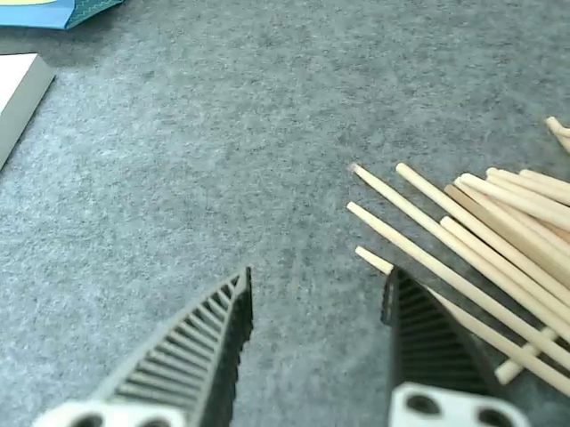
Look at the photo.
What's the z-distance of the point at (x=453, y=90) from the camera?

The camera sees the point at (x=453, y=90) at a depth of 9.2 inches.

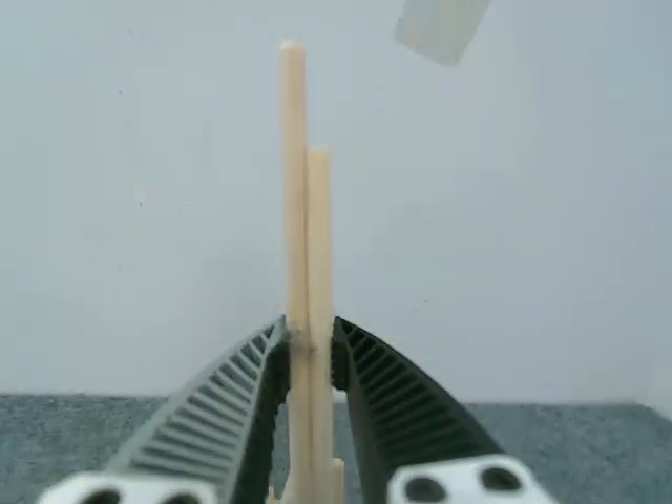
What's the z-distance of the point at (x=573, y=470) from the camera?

The camera sees the point at (x=573, y=470) at a depth of 19.8 inches.

